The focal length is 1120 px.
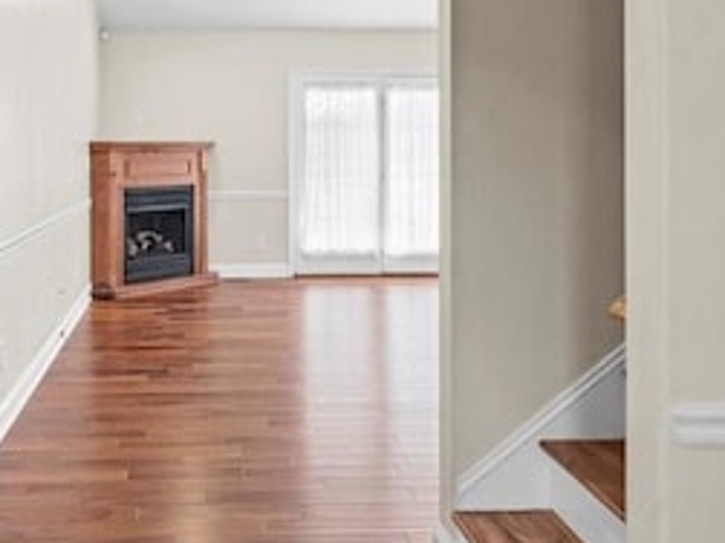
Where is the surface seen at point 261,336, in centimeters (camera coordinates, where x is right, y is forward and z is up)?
(-68, 744, -42)

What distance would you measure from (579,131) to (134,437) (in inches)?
97.5

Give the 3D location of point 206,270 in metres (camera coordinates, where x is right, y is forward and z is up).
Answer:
(-1.45, 10.23, 0.02)

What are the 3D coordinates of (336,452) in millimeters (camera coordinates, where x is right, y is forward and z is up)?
(-120, 4723, -739)

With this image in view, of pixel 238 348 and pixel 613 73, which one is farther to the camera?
pixel 238 348

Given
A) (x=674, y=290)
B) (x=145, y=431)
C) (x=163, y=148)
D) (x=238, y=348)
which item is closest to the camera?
(x=674, y=290)

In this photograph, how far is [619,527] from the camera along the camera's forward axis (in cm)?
288

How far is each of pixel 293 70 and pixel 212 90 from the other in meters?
0.78

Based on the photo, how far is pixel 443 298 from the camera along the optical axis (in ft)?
11.3

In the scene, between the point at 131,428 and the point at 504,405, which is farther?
the point at 131,428

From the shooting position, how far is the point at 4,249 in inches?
194

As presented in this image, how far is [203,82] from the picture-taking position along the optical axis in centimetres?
1019

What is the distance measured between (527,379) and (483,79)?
89cm

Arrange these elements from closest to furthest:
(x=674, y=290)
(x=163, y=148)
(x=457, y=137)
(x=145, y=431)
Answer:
(x=674, y=290) < (x=457, y=137) < (x=145, y=431) < (x=163, y=148)

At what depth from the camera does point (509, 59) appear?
3.32 meters

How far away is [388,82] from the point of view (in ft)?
34.5

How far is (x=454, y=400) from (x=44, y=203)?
147 inches

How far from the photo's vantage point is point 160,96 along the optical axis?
10117mm

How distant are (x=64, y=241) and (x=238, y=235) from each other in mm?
3231

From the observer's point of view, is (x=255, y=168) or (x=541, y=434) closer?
(x=541, y=434)

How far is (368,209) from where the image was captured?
35.0 ft

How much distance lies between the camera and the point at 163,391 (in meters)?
5.75

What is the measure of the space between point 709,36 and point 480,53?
1.46 m
